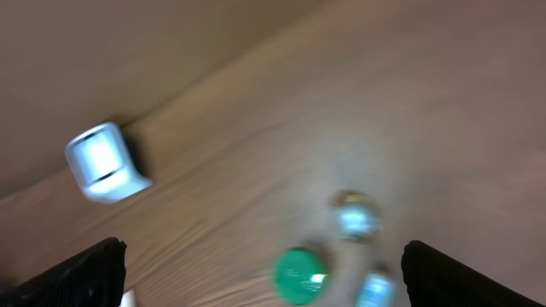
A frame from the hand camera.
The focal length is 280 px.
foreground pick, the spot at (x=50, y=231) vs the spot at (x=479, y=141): The spot at (x=479, y=141).
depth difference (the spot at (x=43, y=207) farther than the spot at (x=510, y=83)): 24.4 cm.
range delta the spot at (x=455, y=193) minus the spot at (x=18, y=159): -19.2 cm.
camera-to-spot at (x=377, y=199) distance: 40.1 cm.
